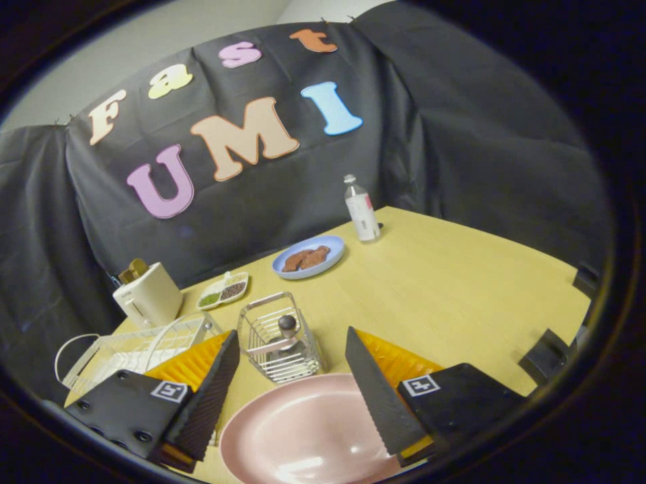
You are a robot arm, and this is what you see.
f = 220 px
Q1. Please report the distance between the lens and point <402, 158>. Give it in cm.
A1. That's 91.7 cm.

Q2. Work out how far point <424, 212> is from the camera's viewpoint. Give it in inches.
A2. I'd estimate 39.4 in.

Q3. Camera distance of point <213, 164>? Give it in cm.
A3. Estimated at 77.5 cm.

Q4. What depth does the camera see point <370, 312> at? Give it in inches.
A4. Estimated at 14.1 in.

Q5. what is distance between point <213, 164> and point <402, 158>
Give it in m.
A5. About 0.834 m, straight-line.

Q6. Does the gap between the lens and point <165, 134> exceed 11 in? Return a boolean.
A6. true

